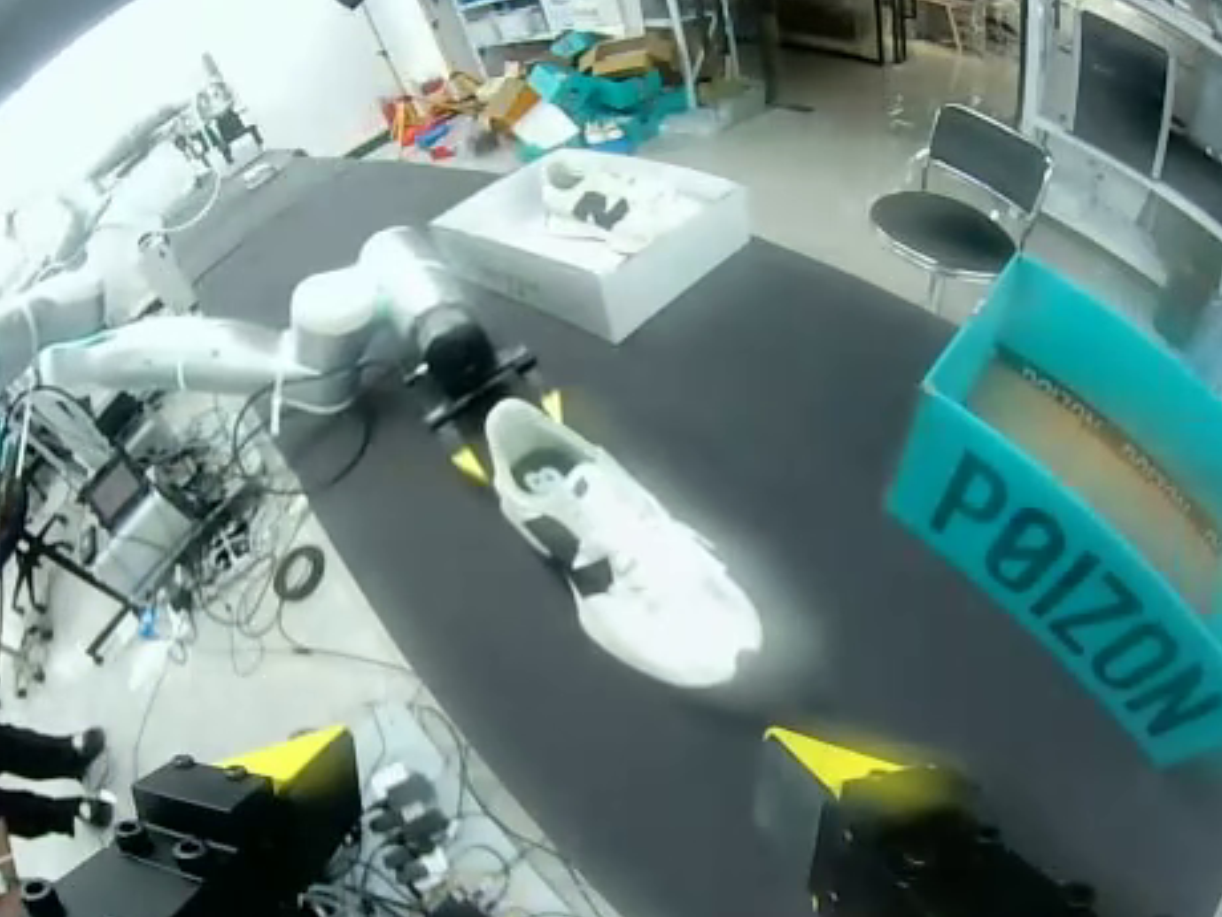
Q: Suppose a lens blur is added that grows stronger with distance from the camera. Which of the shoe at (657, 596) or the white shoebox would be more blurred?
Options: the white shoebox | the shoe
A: the white shoebox
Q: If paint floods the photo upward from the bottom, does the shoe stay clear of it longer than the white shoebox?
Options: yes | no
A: no
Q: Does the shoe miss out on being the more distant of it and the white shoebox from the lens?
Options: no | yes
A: yes
